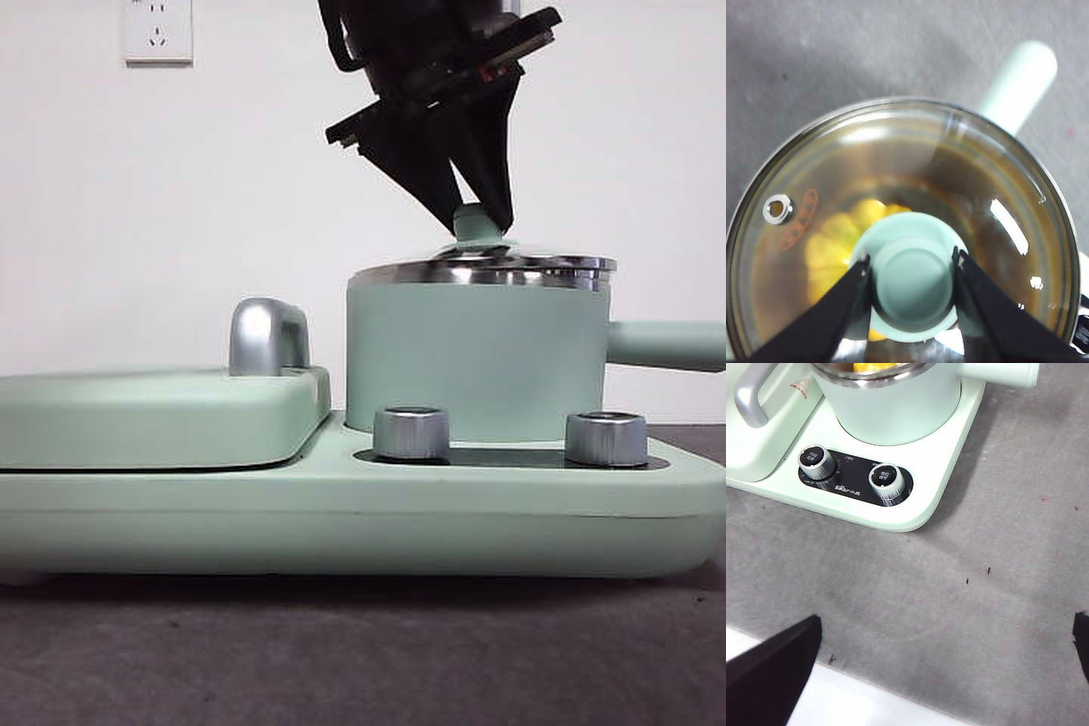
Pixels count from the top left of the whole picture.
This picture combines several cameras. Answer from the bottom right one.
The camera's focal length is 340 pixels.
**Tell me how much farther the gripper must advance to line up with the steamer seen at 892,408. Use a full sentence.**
The along-axis distance from the fingertips to the steamer seen at 892,408 works out to 10.2 in.

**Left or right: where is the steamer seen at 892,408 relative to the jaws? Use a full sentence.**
Relative to my fingers, the steamer seen at 892,408 is on my left.

